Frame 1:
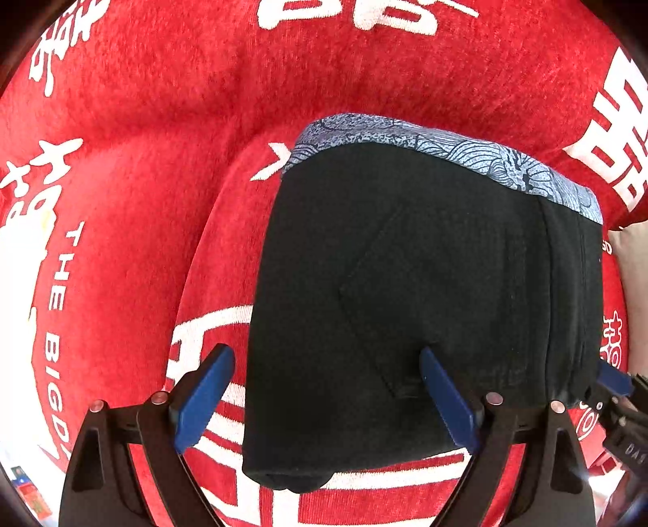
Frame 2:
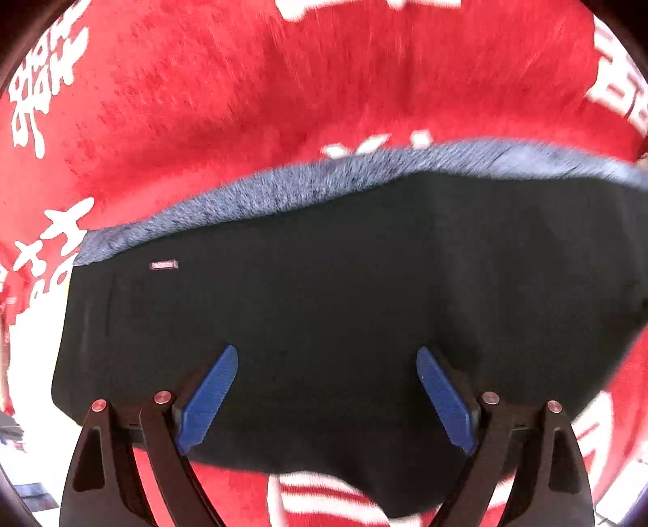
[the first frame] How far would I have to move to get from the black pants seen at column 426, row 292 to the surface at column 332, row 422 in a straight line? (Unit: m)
Approx. 0.073 m

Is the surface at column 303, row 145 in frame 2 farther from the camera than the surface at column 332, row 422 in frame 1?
Yes

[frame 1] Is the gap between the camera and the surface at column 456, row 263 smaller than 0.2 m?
Yes

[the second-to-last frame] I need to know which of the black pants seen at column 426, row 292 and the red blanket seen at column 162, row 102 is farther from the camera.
The red blanket

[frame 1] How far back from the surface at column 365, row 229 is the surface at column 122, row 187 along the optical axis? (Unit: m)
Approx. 0.076 m

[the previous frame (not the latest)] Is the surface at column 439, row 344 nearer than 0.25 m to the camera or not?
Yes

